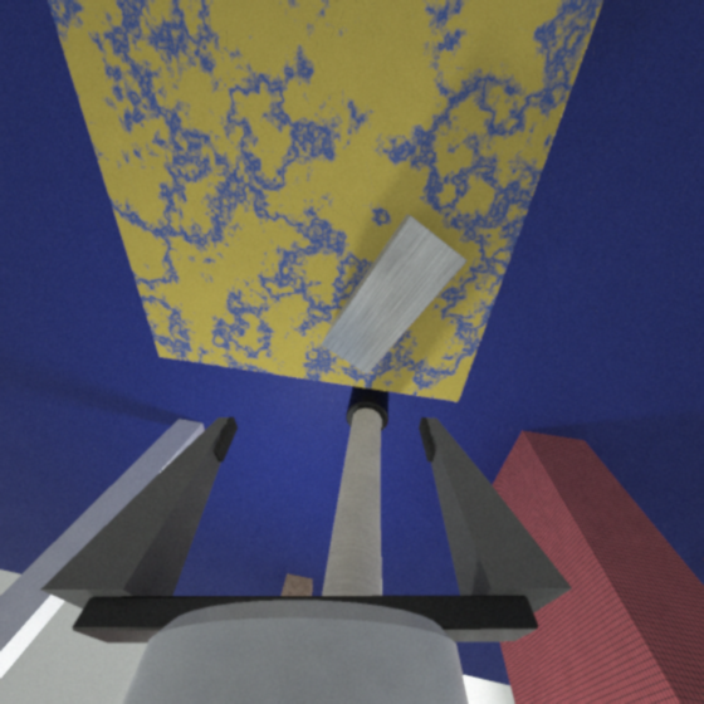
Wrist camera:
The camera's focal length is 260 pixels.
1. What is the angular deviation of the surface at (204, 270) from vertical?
approximately 90°
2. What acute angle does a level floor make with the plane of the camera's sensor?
approximately 30°
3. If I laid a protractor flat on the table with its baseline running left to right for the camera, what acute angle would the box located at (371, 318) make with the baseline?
approximately 56°
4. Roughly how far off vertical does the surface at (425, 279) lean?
approximately 90°
